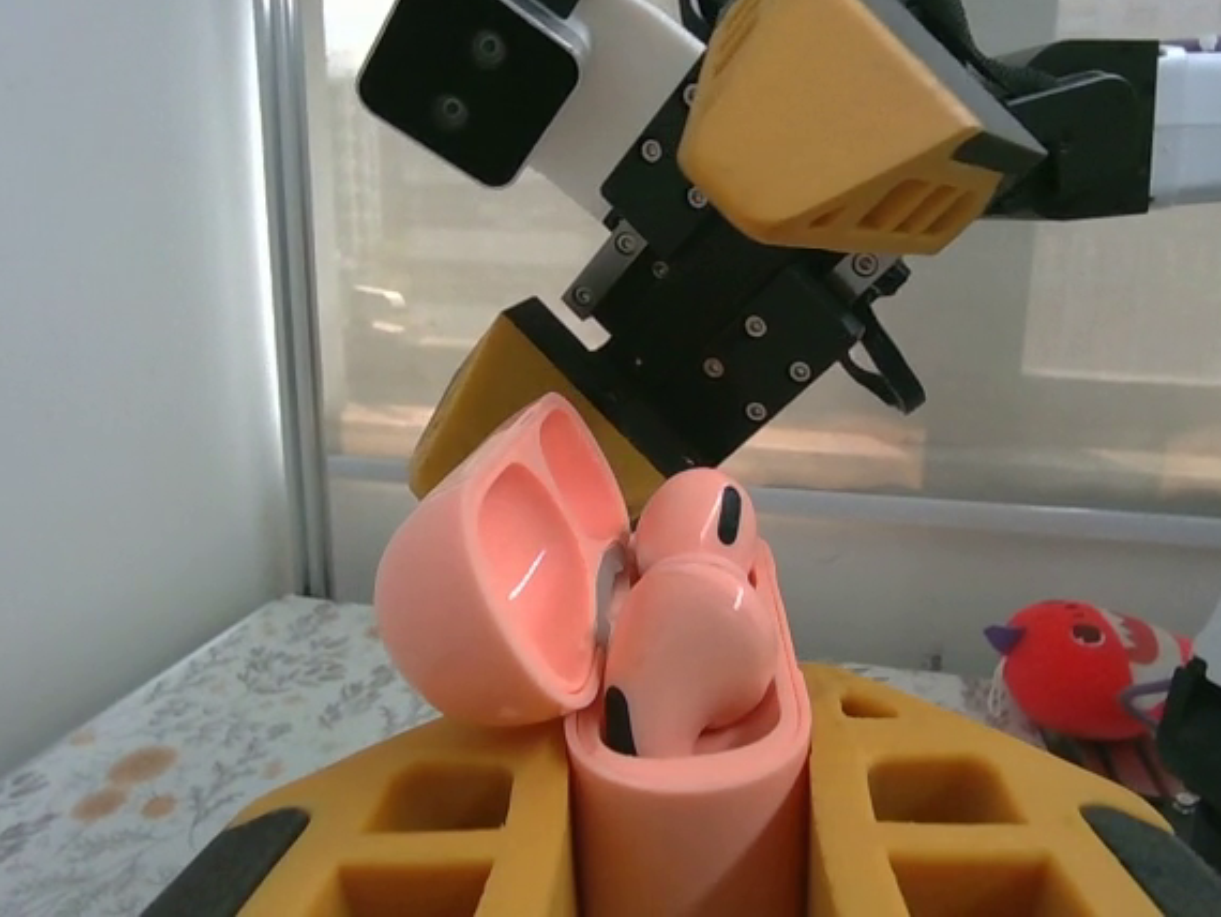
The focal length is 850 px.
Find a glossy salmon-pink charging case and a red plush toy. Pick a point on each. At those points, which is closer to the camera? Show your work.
Glossy salmon-pink charging case: pixel (485, 594), depth ~ 6.3 cm
Red plush toy: pixel (1084, 671), depth ~ 59.9 cm
Compare the depths: 6.3 < 59.9
Closer: glossy salmon-pink charging case
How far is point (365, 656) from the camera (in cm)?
73.3
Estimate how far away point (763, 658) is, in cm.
7.2
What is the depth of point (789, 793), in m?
0.070
